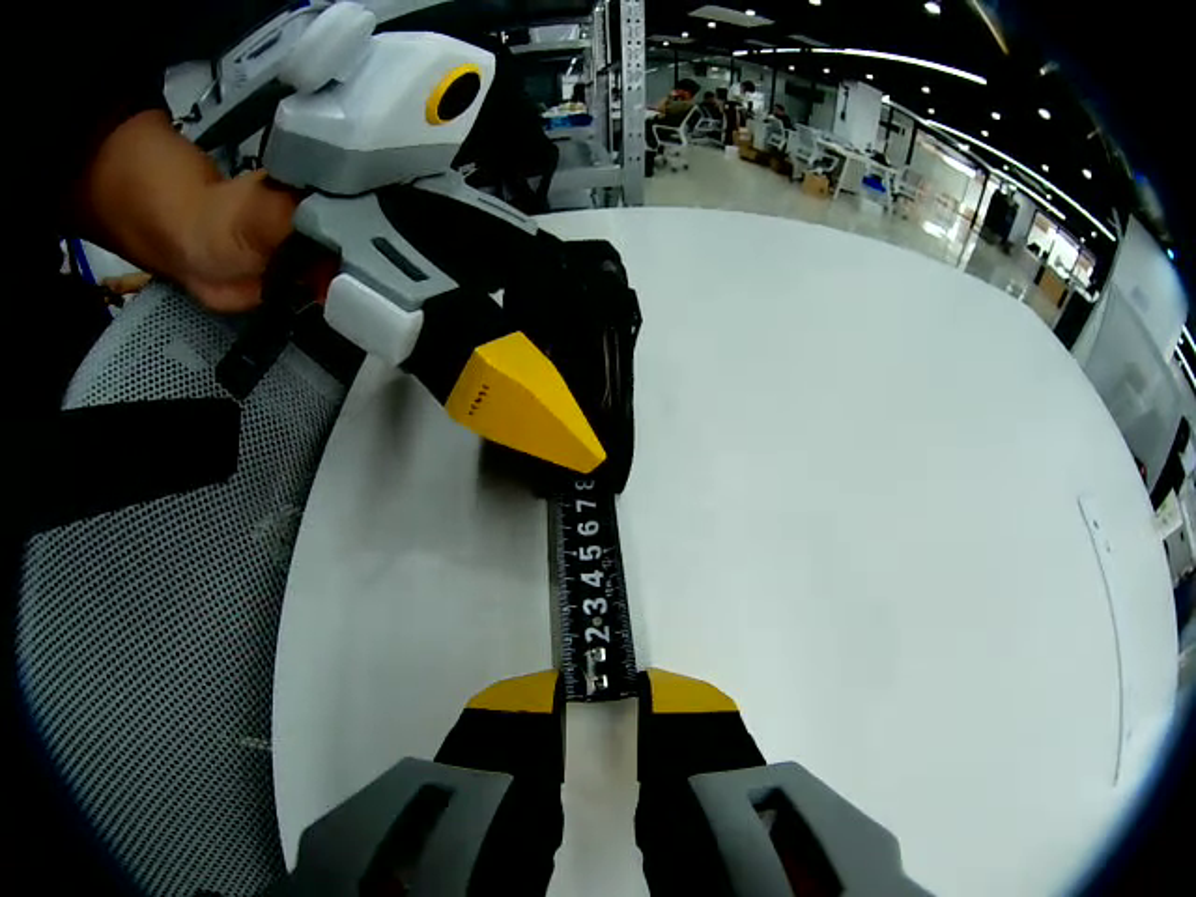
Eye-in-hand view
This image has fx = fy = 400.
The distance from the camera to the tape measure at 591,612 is 12 centimeters.
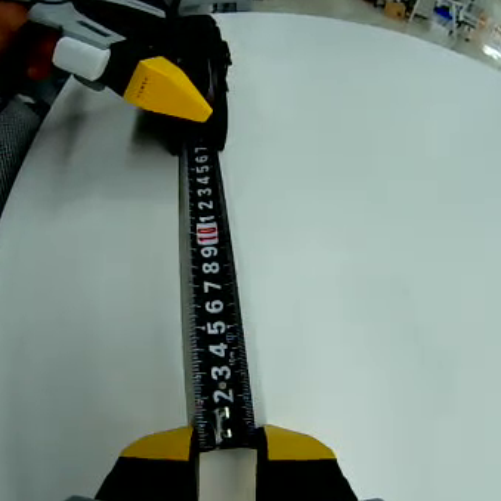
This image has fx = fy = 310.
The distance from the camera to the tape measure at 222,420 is 11 centimeters.
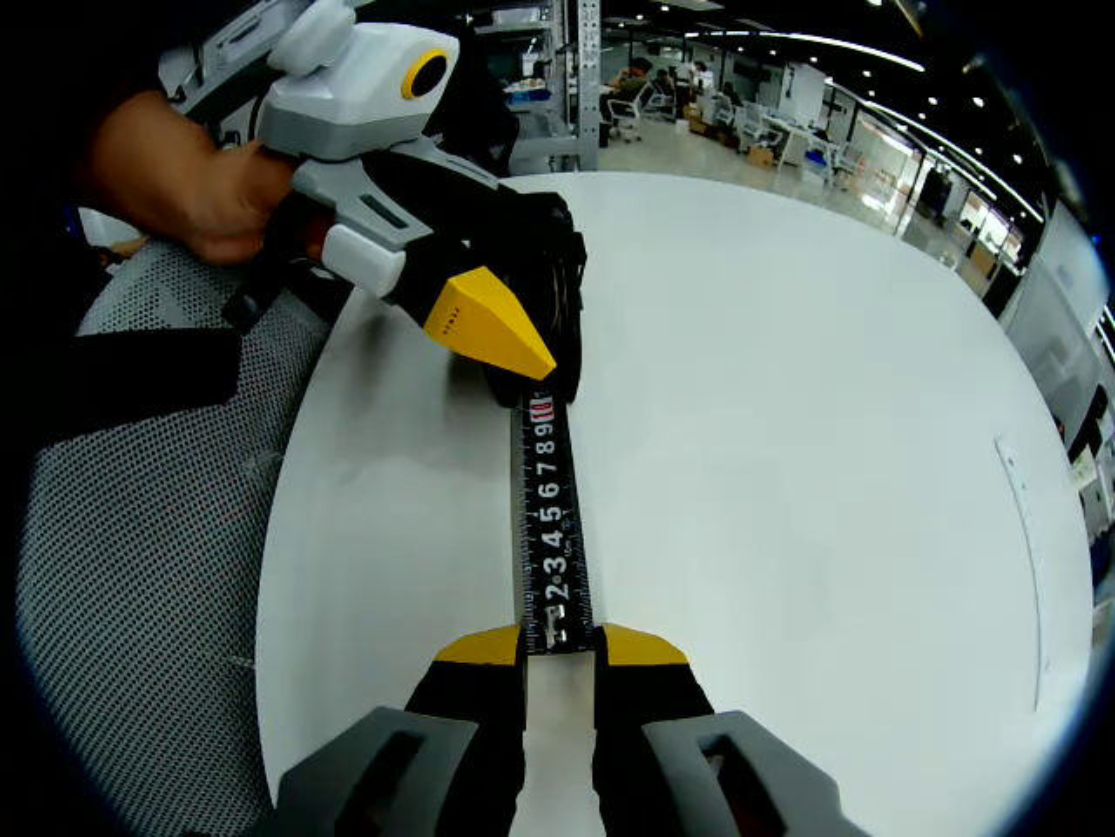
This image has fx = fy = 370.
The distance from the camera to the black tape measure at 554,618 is 11 centimeters.
